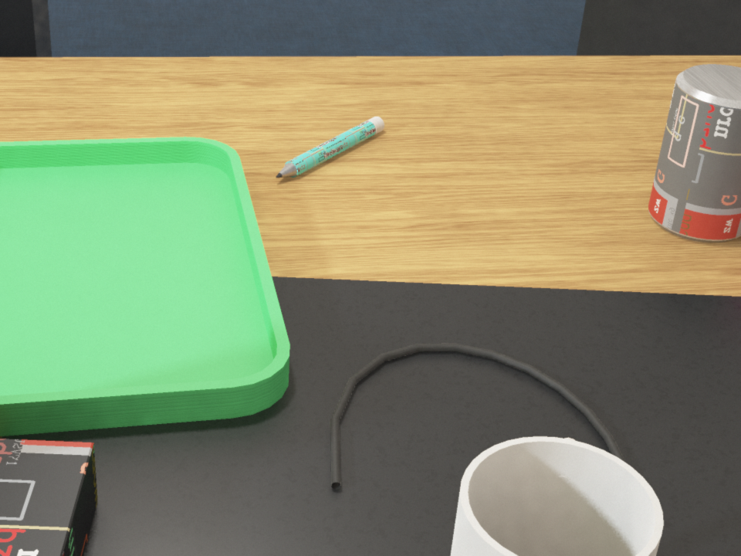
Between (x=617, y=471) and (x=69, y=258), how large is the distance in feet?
1.398

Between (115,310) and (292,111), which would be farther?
(292,111)

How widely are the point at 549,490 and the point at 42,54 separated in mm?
1530

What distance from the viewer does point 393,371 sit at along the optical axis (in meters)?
0.691

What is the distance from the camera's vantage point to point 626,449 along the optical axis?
645mm

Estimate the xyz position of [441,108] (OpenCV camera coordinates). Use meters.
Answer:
(0.061, -0.146, 1.025)

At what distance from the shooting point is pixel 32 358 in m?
0.672

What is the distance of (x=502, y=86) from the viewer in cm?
107.6

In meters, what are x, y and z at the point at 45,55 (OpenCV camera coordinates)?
(-0.522, -0.356, 1.903)

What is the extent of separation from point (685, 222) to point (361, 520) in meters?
0.383

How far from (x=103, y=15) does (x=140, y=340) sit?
2657 mm

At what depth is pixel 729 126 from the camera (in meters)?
0.801

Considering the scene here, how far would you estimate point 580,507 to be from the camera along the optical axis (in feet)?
1.609

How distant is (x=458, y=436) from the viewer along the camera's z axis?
0.645 m

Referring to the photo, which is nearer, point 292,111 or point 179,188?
point 179,188

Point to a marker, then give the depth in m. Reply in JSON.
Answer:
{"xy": [331, 147], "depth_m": 0.918}

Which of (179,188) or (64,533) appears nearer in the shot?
(64,533)

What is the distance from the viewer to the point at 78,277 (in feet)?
2.453
